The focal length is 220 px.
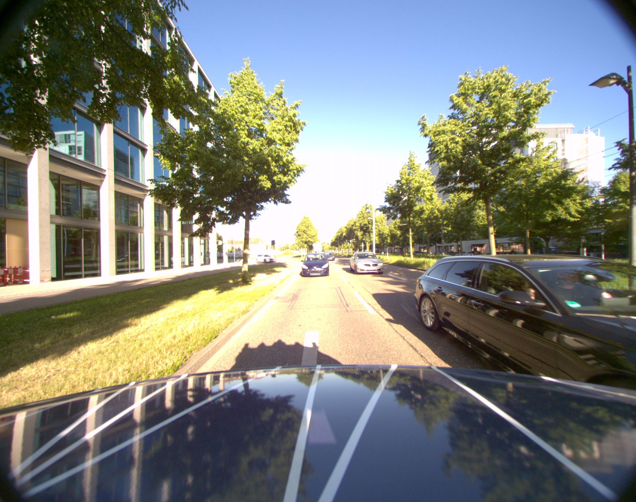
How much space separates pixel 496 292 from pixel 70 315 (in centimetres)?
975

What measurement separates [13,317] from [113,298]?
7.60ft

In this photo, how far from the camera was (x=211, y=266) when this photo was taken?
27.6 m

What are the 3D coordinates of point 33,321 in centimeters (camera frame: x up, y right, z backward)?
(-165, -688, -539)

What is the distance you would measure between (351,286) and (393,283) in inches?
89.7

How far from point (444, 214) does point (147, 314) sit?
33936 mm

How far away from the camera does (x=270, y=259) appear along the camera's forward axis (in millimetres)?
35527

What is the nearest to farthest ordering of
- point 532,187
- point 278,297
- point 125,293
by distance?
1. point 278,297
2. point 125,293
3. point 532,187

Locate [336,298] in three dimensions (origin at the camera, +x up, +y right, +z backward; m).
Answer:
(-1.60, 0.62, -7.96)

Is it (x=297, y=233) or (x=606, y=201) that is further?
(x=297, y=233)

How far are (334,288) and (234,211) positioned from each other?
6.36 metres

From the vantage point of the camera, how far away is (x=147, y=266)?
62.4ft

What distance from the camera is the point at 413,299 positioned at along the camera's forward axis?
4952 millimetres

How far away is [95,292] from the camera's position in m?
10.00

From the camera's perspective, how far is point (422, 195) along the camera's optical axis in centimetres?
1933

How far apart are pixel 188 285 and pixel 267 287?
438cm

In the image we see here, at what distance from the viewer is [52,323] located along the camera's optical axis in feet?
17.5

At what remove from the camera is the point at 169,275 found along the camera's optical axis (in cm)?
1732

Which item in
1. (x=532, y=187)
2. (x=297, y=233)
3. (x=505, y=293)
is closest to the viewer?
(x=505, y=293)

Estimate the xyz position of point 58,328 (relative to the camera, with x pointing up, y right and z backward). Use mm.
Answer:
(-1663, -5822, -4988)

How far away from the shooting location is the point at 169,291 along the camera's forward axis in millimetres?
9509

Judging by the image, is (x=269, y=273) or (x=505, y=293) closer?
(x=505, y=293)

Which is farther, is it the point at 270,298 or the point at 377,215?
the point at 377,215
